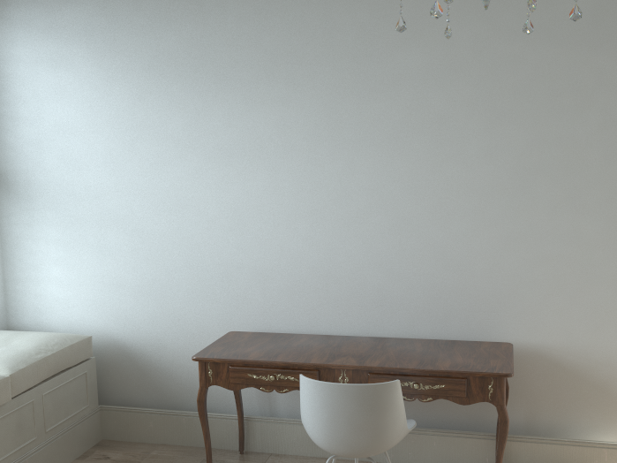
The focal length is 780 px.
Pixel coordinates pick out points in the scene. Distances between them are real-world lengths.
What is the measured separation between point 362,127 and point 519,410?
1603mm

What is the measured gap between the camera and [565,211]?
3.73 metres

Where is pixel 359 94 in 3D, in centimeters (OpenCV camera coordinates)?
(25, -67, 391)

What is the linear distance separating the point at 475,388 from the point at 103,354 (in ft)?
7.16

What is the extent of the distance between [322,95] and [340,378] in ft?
4.67

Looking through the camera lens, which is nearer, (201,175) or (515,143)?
(515,143)

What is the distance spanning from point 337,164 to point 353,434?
148cm

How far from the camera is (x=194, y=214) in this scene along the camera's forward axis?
4.18m

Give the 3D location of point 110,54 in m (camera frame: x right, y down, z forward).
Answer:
(-1.06, -0.95, 4.21)

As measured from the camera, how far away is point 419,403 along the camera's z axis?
13.1 ft

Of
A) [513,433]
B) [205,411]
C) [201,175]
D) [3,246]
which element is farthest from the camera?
[3,246]

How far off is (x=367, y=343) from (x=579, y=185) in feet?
4.06

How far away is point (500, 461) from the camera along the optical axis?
10.9 ft

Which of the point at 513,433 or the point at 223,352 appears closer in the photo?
the point at 223,352

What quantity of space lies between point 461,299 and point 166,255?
159 cm

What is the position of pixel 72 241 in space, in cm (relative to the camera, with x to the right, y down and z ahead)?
(-133, 6, 438)

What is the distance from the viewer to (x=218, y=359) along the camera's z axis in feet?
11.7

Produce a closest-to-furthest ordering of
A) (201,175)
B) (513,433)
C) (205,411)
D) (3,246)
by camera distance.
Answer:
1. (205,411)
2. (513,433)
3. (201,175)
4. (3,246)

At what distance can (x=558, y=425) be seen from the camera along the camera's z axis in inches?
151

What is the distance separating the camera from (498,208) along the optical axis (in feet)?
12.5

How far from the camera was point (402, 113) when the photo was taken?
387cm

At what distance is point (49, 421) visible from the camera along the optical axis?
12.7 ft
